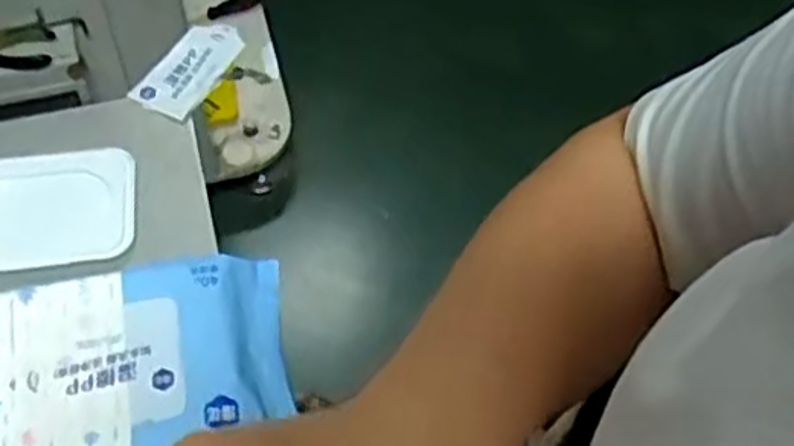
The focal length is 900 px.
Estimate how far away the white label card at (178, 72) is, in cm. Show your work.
Endpoints: (231, 26), (151, 110)
True span ~ 7.3 cm
Span in the image = sqrt((231 - 151)**2 + (110 - 26)**2) = 116 px
Distance from the camera = focal length * true span / span in the image = 900 * 7.3 / 116 = 56.6 cm
